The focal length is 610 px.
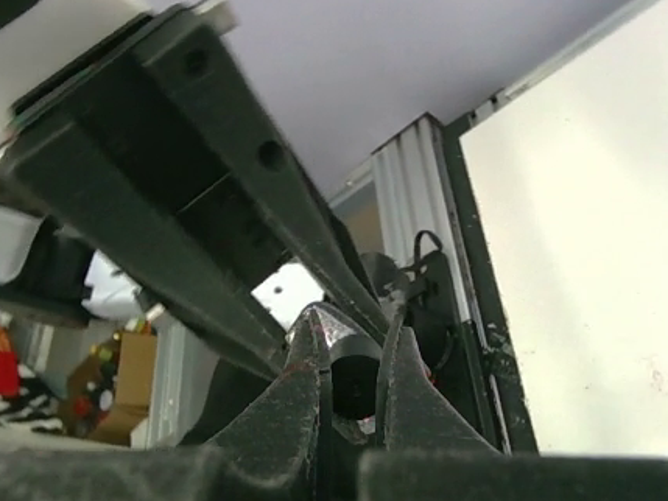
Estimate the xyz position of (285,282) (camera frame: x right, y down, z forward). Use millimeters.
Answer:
(-37, 25, 490)

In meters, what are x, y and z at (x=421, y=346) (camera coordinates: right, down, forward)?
(0.078, 0.085, 0.539)

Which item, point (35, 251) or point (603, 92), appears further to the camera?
point (603, 92)

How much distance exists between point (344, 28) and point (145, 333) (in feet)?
6.156

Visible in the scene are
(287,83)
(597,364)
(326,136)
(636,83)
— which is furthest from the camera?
(326,136)

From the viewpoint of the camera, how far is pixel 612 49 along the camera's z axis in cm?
55.9

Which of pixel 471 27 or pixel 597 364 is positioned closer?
pixel 597 364

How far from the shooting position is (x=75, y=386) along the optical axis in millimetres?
2131

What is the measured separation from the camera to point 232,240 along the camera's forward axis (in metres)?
0.213

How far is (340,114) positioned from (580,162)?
0.971 ft

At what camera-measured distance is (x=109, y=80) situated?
6.74 inches

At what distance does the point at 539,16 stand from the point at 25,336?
6.464ft

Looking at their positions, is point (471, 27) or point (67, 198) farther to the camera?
point (471, 27)

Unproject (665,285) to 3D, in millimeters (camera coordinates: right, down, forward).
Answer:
(251, 26, 440)

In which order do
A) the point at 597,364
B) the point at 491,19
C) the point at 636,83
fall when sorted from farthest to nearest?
the point at 491,19 → the point at 636,83 → the point at 597,364

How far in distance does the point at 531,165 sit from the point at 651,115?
11.8cm

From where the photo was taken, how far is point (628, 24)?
55.6 centimetres

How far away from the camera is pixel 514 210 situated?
1.892ft

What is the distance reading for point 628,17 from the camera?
0.571 metres

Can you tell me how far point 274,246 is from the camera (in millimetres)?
220

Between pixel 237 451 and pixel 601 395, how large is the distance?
17.16 inches

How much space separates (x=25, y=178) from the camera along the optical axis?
16.2 cm

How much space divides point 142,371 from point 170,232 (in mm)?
2130
